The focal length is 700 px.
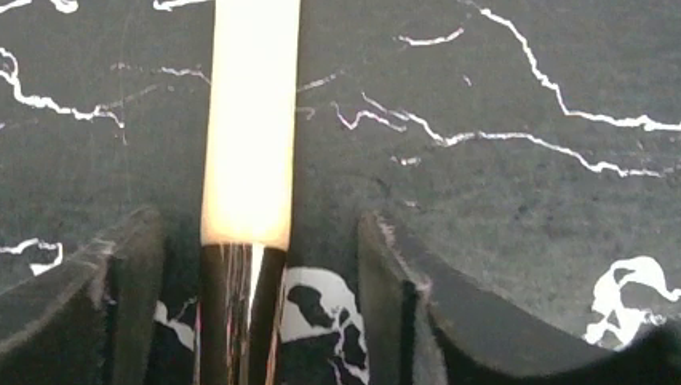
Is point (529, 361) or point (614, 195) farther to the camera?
point (614, 195)

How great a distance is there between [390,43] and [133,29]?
6.4 cm

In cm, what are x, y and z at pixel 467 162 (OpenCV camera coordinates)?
(2.9, -0.7, 16.1)

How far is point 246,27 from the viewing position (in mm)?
151

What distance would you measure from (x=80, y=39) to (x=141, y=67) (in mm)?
18

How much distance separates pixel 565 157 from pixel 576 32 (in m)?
0.033

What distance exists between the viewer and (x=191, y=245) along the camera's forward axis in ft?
0.504

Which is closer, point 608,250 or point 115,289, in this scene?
point 115,289

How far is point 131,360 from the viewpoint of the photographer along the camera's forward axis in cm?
12.0

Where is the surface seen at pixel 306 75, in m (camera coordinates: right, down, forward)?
(-0.009, -0.028, 0.165)

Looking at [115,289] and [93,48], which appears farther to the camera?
[93,48]

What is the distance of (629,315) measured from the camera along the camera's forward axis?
15.4 centimetres

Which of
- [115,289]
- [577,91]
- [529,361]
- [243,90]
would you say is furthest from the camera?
[577,91]

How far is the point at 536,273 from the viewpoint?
15.6cm

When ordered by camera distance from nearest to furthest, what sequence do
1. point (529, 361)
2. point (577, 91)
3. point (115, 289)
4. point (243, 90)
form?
point (529, 361) → point (115, 289) → point (243, 90) → point (577, 91)

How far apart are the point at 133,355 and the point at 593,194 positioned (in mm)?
105

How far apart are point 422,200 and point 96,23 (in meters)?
0.091

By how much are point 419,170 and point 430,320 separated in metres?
0.077

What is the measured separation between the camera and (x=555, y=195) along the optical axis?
0.160 meters

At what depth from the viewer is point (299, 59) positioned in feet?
0.545

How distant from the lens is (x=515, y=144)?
16.3 cm

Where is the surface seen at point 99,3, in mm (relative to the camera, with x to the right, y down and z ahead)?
(-61, -48, 168)

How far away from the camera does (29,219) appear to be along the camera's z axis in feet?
0.503
